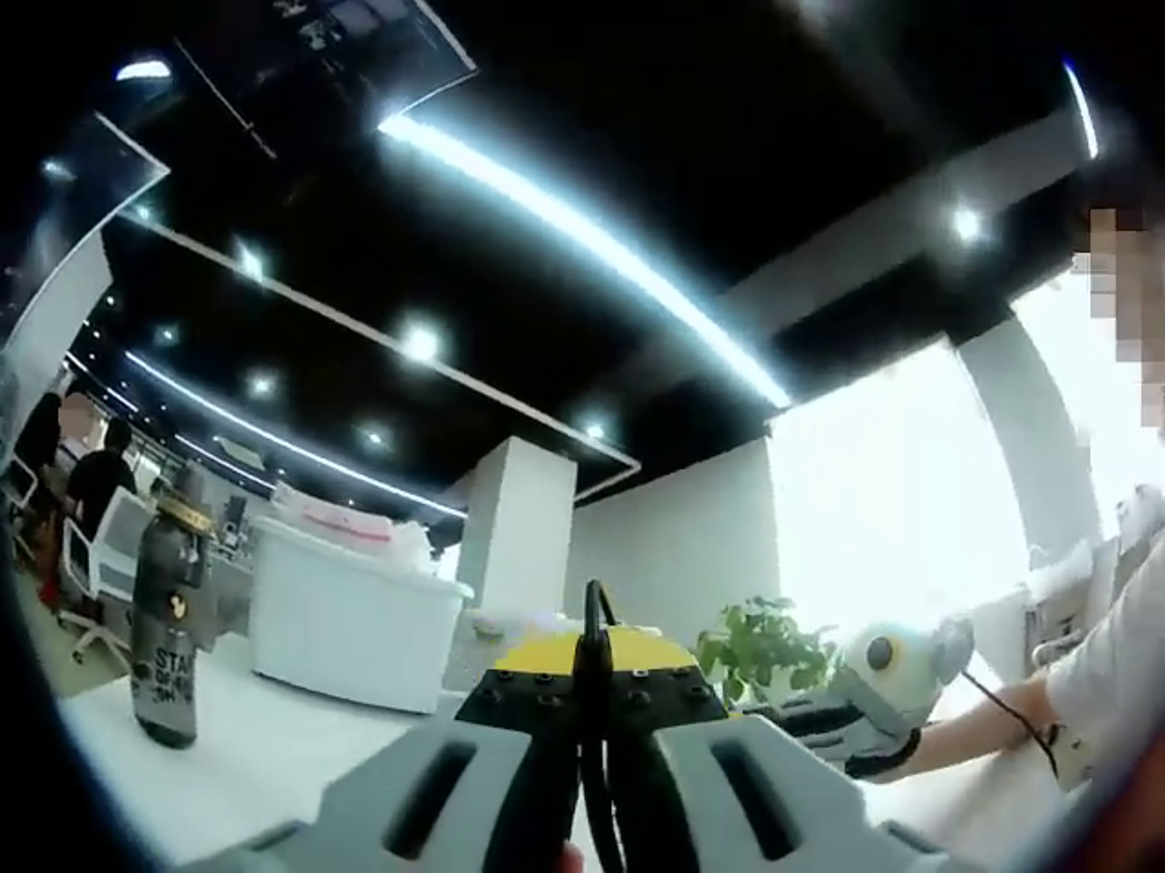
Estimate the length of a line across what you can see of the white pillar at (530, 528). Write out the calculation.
Actual size: about 91.6 cm
Endpoints: (467, 521), (568, 533)
Size in the image = sqrt((568 - 467)^2 + (533 - 521)^2) = 102 px
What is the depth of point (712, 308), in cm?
236.5
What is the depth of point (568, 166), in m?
1.664
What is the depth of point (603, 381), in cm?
307.9
